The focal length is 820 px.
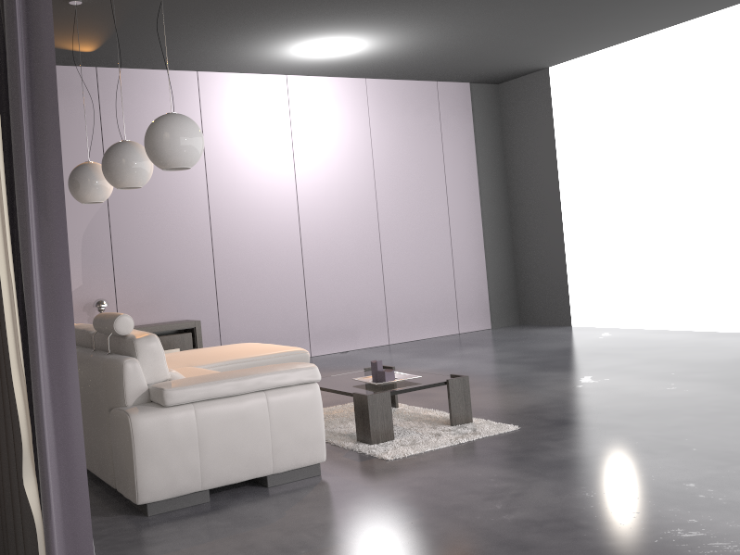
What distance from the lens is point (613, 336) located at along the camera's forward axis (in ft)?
27.3

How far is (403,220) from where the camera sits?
9.38 meters

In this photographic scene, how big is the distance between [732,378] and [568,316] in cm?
404

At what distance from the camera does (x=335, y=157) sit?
29.2ft

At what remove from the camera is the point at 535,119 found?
9.76 meters

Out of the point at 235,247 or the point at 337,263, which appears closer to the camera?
the point at 235,247

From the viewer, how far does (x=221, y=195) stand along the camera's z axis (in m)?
8.18

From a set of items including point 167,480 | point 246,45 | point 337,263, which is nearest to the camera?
point 167,480

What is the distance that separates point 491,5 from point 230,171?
3.06m

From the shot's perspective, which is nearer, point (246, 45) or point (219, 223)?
point (246, 45)

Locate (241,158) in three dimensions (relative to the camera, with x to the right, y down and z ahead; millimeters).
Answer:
(-1312, -1213, 8310)

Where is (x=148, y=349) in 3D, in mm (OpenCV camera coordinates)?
(-1015, 331, 3744)

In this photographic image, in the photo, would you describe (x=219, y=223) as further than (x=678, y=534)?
Yes

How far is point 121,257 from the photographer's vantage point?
7.62m

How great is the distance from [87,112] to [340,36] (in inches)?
96.3

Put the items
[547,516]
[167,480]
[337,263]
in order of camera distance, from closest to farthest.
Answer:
[547,516], [167,480], [337,263]

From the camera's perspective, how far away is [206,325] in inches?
318

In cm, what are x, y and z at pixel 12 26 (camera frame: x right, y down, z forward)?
(-80, -56, 179)

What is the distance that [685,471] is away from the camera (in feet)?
11.7

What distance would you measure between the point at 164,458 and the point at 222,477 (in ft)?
0.95

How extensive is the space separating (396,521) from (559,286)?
687cm

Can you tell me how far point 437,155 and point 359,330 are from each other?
90.6 inches

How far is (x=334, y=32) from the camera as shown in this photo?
7153mm
